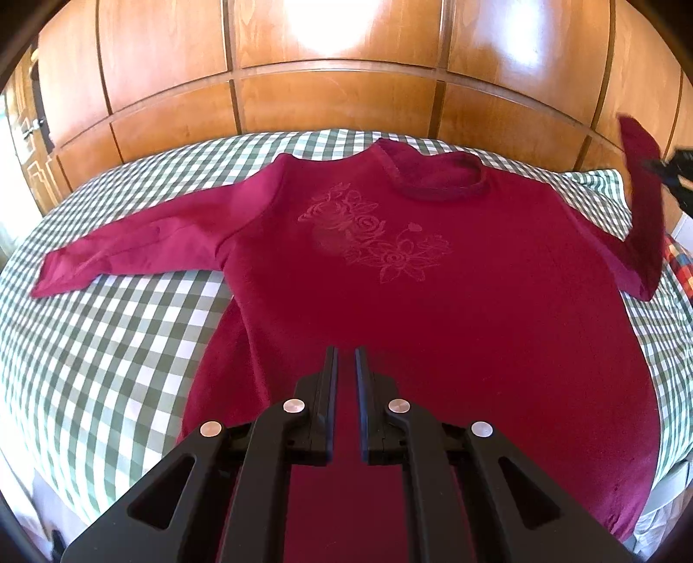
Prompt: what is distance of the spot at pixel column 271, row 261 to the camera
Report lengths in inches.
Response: Depth: 7.6 inches.

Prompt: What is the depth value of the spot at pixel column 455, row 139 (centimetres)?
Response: 44.0 centimetres.

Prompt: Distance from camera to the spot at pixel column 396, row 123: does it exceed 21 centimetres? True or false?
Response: True.

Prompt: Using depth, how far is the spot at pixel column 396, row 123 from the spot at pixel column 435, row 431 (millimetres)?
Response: Estimated: 514 millimetres.

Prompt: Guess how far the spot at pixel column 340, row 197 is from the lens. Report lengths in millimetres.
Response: Roughly 243 millimetres from the viewpoint.

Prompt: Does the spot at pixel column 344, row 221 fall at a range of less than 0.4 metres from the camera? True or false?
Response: True.

